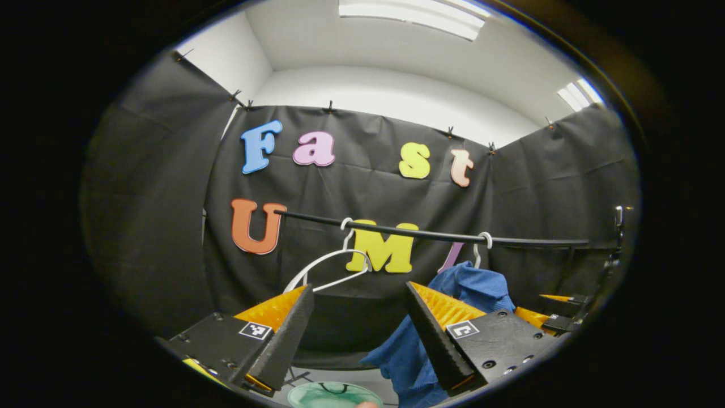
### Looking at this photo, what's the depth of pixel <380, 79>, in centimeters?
~135.0 cm

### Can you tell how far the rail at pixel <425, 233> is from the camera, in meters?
~0.338 m

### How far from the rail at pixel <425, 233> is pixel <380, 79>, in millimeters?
~1822 mm

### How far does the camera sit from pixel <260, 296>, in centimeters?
~69.4 cm

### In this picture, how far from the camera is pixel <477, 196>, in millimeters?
~894 mm

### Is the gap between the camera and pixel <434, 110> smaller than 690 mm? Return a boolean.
false

